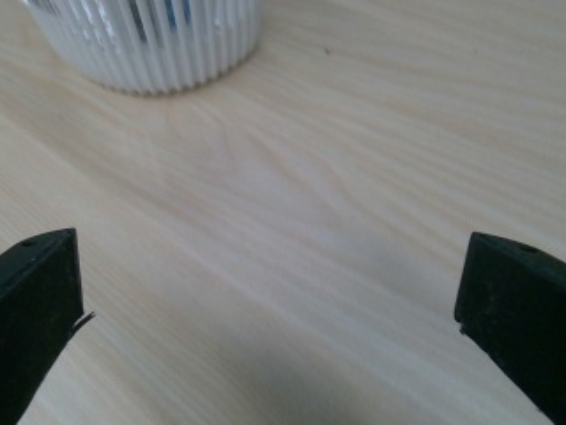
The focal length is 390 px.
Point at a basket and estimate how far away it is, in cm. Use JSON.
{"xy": [158, 43], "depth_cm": 19.2}
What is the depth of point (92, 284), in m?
0.17
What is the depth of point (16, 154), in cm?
21.0
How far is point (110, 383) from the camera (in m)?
0.14
